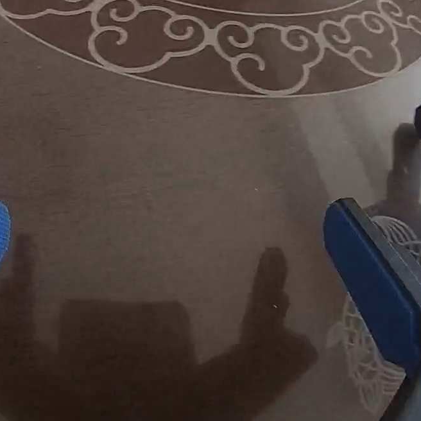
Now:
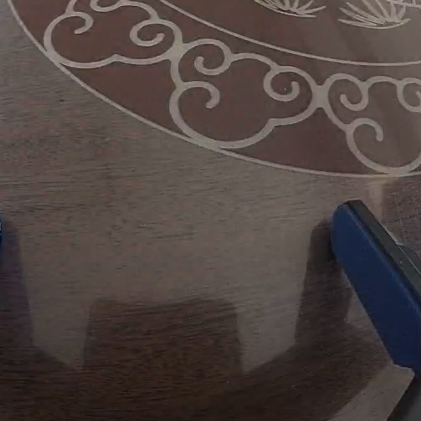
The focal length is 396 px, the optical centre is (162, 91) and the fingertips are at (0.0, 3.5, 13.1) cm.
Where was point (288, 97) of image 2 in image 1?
[183, 37]
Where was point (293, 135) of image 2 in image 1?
[185, 64]
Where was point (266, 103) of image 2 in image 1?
[165, 41]
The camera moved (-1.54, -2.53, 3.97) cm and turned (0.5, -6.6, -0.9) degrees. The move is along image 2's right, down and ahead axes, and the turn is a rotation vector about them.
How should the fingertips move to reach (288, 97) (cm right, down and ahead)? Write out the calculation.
Match in image 1: (183, 37)
Lens distortion: too large to triangulate
Depth ≈ 14.0 cm
Right of the camera = (x - centre x) · depth / focal length = (288 - 162) · 14.0 / 396 = 4.5 cm
Down from the camera = (y - centre y) · depth / focal length = (97 - 91) · 14.0 / 396 = 0.2 cm
From the fingertips = (right, down, depth) - fingertips = (4.5, 0.2, 14.0) - (0.0, 3.5, 13.1) = (4.5, -3.3, 0.9) cm
Between the fingers? no
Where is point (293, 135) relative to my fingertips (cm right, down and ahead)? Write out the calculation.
Match in image 1: (185, 64)
Lens distortion: small
With the camera's turn undone = (185, 64) rotated by (-0.5, 6.6, 0.9) degrees = (232, 68)
Disparity in y = 68 - 135 = -67 px
Pixels from centre = 68 - 91 = -23 px
Depth = (focal length · move down - pixels from centre · move ahead) / disparity = (396 · (-2.53) - (-23) · 3.97) / (-67) = (-1001.88 - (-91.31)) / (-67) = -910.57 / (-67) = 13.6 cm
Right of the camera ≈ 4.7 cm
Down from the camera ≈ 1.6 cm
From the fingertips = (right, down, depth) - fingertips = (4.7, 1.6, 13.6) - (0.0, 3.5, 13.1) = (4.7, -1.9, 0.5) cm
Between the fingers? maybe
